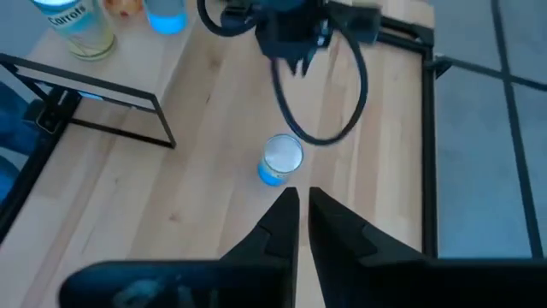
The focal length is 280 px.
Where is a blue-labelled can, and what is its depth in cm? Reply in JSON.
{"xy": [282, 159], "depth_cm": 45.6}
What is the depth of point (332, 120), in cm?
61.0
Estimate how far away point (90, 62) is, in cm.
40.7
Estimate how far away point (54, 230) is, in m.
0.454
